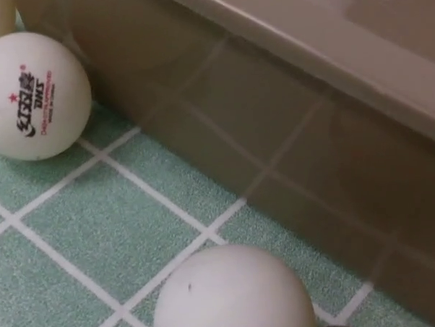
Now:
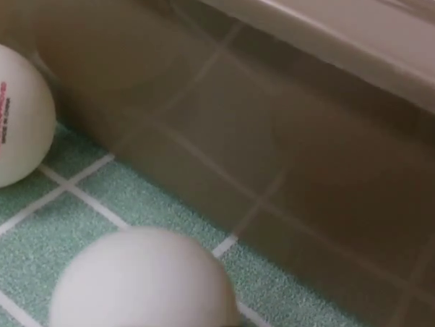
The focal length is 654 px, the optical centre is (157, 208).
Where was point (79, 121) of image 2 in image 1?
[110, 98]
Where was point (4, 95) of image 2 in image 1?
[50, 82]
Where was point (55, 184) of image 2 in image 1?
[90, 154]
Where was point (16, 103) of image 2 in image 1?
[59, 87]
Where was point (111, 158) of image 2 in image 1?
[138, 130]
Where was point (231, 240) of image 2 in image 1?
[241, 202]
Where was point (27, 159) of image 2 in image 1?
[68, 134]
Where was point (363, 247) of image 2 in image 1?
[348, 209]
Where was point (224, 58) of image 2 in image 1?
[233, 59]
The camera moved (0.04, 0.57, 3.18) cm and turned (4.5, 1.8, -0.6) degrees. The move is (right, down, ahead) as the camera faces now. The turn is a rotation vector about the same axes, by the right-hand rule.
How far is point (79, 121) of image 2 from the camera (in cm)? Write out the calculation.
Same point in image 1: (110, 98)
Lens distortion: small
Corrected for the turn = (110, 98) rotated by (-4.5, -1.8, 0.6) degrees = (91, 149)
Shift in y = 149 - 121 = 28 px
Pixels from centre = 149 - 208 = -59 px
Depth = (focal length × move down - pixels from centre × move ahead) / shift = (654 × 0.57 - (-59) × 3.18) / 28 = (372.78 - (-187.62)) / 28 = 560.4 / 28 = 20.0 cm
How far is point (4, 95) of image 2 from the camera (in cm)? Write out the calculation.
Same point in image 1: (50, 82)
Lens distortion: small
Corrected for the turn = (50, 82) rotated by (-4.5, -1.8, 0.6) degrees = (31, 133)
Shift in y = 133 - 95 = 38 px
Pixels from centre = 133 - 208 = -75 px
Depth = (focal length × move down - pixels from centre × move ahead) / shift = (654 × 0.57 - (-75) × 3.18) / 38 = (372.78 - (-238.5)) / 38 = 611.28 / 38 = 16.1 cm
